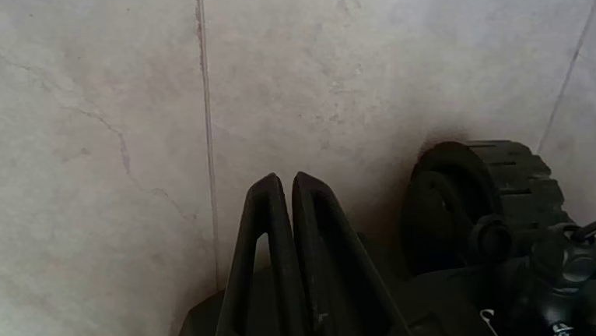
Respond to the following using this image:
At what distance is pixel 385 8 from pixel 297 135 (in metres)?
0.108

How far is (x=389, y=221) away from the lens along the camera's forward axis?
18.30 inches

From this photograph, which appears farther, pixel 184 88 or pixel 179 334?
pixel 179 334

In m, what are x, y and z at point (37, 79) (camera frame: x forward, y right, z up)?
(0.333, -0.178, 0.061)

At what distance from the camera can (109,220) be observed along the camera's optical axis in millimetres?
403

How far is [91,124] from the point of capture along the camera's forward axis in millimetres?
356

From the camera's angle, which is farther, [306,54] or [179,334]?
[179,334]

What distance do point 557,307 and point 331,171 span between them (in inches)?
8.33

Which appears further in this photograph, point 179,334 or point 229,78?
point 179,334

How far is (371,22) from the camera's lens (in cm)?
36.8

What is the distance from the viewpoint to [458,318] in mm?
263

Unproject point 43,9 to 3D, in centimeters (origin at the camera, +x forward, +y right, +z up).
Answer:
(31.3, -16.1, 10.0)

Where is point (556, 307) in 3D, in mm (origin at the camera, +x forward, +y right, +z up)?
(243, 119, -65)

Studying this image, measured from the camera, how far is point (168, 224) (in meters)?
0.416

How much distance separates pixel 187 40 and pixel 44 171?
150 millimetres

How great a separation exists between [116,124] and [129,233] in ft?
0.336

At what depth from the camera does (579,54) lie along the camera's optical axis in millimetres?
425

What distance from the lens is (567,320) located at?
0.810ft

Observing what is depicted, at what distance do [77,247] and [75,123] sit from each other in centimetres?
11.8

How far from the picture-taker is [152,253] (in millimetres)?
429

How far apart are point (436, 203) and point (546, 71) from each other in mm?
139
